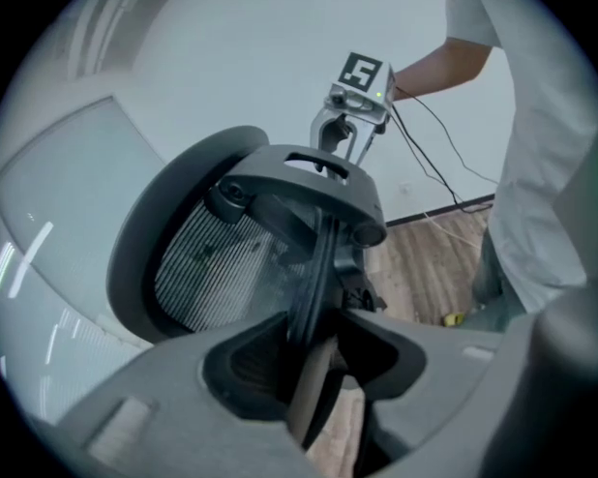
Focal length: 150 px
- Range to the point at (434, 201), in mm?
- Looks like 897 millimeters.
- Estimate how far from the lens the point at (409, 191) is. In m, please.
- Maybe 0.911 meters.
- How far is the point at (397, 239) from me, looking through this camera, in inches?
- It's about 40.7 inches away.
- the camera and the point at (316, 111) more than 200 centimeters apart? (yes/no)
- no
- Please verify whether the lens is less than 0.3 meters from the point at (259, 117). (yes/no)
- no
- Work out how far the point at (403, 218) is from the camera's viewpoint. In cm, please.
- Around 103.5 centimeters.
